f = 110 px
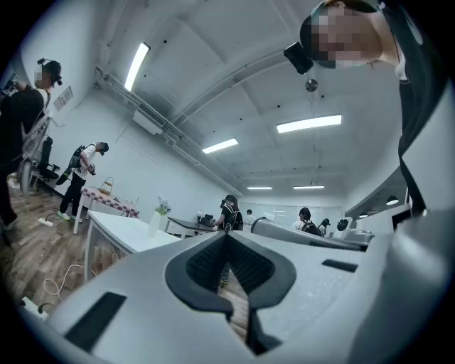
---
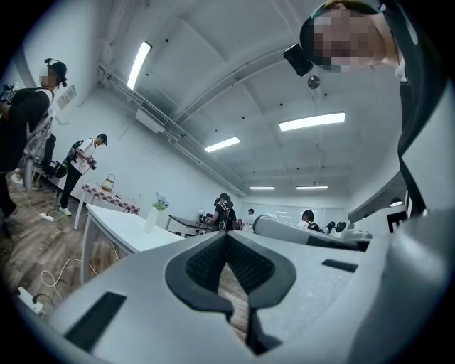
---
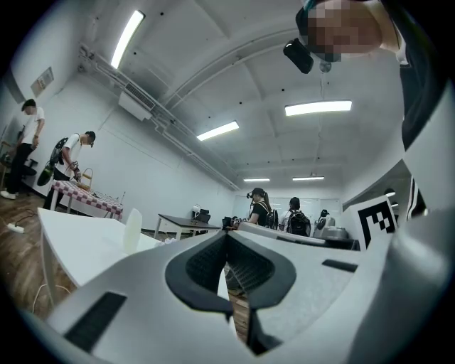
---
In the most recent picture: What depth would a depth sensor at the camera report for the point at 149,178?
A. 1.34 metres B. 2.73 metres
B

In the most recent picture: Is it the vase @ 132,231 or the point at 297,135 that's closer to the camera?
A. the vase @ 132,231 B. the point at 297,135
A

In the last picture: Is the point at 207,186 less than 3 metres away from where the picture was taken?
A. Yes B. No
B

